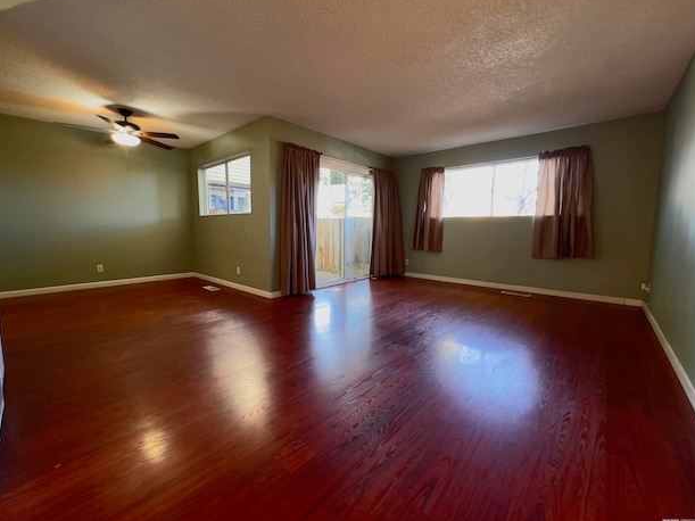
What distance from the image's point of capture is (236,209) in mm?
4820

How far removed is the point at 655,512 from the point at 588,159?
4.39m

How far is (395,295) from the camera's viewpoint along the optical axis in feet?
14.6

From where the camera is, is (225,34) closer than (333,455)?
No

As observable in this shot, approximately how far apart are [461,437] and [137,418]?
5.62 feet

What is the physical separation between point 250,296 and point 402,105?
328 cm

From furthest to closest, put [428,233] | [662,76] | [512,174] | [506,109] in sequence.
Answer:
[428,233]
[512,174]
[506,109]
[662,76]

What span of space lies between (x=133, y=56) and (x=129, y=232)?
11.3 ft

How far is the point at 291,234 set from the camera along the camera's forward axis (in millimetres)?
4162

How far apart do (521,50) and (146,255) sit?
6.02 meters

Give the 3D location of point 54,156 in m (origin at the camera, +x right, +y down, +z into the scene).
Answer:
(-4.32, -1.53, 4.19)

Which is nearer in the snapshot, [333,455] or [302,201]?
[333,455]

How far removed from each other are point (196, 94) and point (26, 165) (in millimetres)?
2987

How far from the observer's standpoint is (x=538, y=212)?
14.6 ft

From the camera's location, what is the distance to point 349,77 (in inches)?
110

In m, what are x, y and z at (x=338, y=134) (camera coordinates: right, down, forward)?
(-0.15, -2.04, 4.67)

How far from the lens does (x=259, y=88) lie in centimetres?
303

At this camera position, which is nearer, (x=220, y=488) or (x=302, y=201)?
(x=220, y=488)

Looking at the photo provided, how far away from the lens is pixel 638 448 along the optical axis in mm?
1378

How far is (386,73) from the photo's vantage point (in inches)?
106

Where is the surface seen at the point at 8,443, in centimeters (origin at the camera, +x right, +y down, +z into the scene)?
(-161, 87, 136)

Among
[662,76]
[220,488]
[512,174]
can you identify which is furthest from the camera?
[512,174]

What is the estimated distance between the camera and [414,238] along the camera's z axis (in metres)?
5.88
